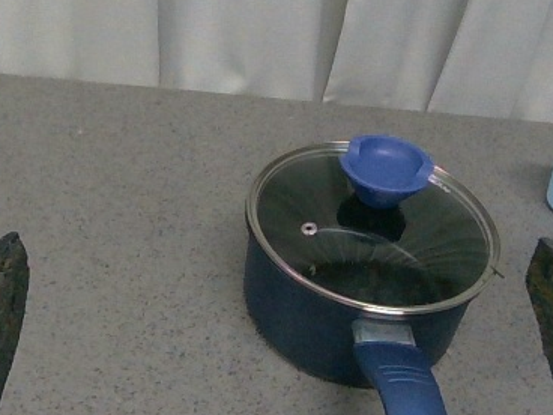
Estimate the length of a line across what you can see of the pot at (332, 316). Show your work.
Actual span ≈ 13.5 cm
Opposite edges: (247, 304), (454, 329)
Span in the image = √((454 - 247)² + (329 - 304)²) = 209 px
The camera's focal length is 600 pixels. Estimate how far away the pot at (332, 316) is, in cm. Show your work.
Distance = focal length · actual span / span in the image = 600 · 13.5 / 209 = 38.8 cm
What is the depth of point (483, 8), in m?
0.623
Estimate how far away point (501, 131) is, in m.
0.685
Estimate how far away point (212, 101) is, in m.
0.699
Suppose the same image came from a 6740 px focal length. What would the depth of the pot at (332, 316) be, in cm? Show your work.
Distance = focal length · actual span / span in the image = 6740 · 13.5 / 209 = 435.4 cm
